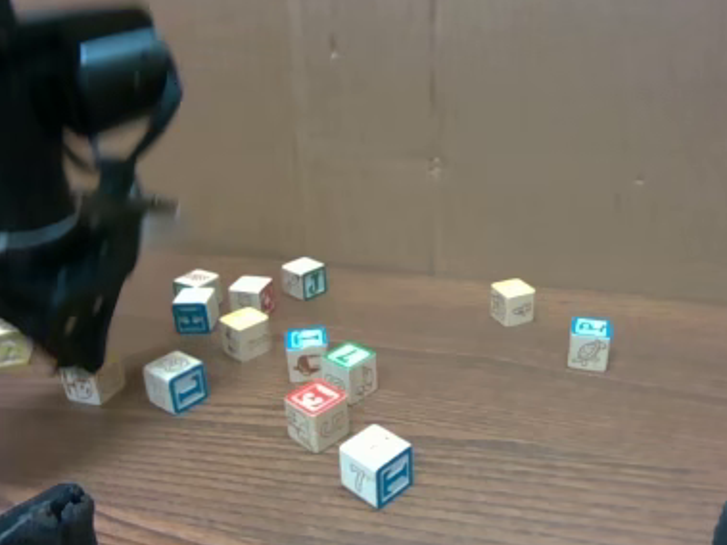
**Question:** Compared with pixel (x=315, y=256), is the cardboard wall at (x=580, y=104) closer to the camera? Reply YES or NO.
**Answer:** YES

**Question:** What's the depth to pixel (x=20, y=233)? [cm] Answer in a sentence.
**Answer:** The camera is separated from pixel (x=20, y=233) by 35.2cm.

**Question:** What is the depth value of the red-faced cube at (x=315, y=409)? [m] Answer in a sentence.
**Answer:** From the viewpoint of this photo, the red-faced cube at (x=315, y=409) is 0.393m away.

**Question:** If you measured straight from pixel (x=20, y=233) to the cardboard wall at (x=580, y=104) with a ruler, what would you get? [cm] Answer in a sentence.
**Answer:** The estimated distance from the cardboard wall at (x=580, y=104) to pixel (x=20, y=233) is 44.2cm.

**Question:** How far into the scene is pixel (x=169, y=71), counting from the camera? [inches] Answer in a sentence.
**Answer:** Pixel (x=169, y=71) appears at a camera distance of 14.9in.

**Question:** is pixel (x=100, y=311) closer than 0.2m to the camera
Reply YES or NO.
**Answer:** NO

